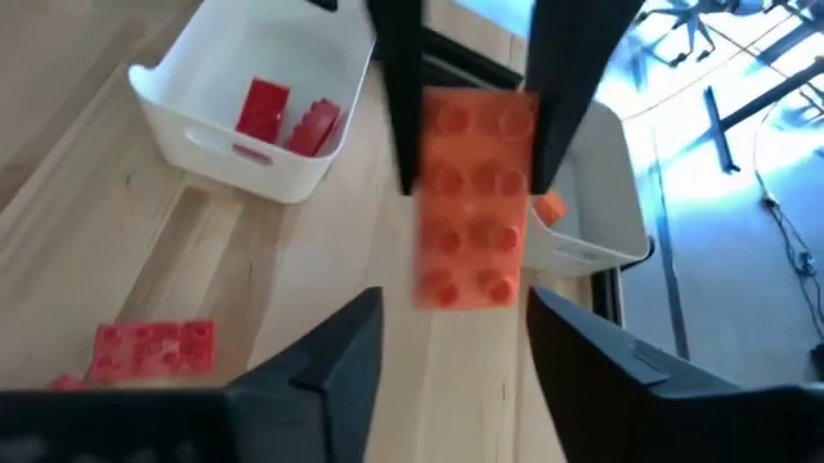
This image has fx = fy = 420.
Question: Does the right side of the frame lie nearer to the red block seen at 142,349 than the left side does?
Answer: No.

Question: If the red block seen at 142,349 and the orange block seen at 479,121 were towed in a line straight toward the camera, would the red block seen at 142,349 be in front?
Answer: No.

Question: A tray lid slides in from the camera's right side. Which is hidden first: the orange block seen at 479,121 or the red block seen at 142,349?
Answer: The orange block.

Question: If the red block seen at 142,349 were moved to exactly where the orange block seen at 479,121 is, would it look smaller in the photo?
Answer: No.

